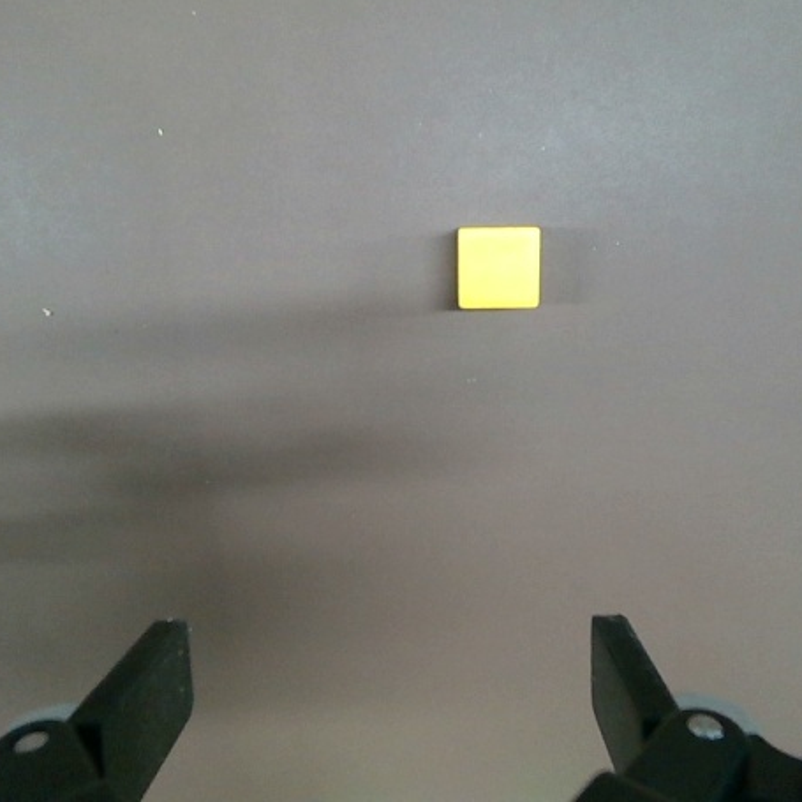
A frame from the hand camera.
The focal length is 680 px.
The physical width of the block located at x=499, y=256 comes out to 5 cm.
